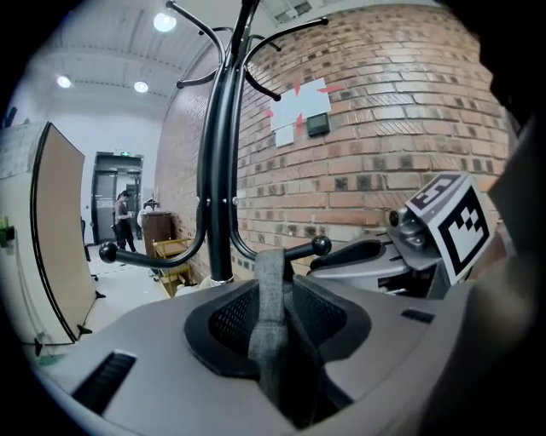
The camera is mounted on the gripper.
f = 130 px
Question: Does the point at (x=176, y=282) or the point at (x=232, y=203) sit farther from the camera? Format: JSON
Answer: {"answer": "point at (x=176, y=282)"}

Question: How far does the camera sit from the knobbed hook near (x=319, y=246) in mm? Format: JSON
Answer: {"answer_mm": 118}

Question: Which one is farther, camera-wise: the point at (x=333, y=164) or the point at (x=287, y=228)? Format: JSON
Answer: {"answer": "point at (x=287, y=228)"}

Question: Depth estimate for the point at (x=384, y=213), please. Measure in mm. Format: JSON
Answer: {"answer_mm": 329}

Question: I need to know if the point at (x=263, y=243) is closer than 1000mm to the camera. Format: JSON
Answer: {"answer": true}

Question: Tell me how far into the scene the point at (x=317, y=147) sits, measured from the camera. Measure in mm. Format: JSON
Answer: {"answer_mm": 436}

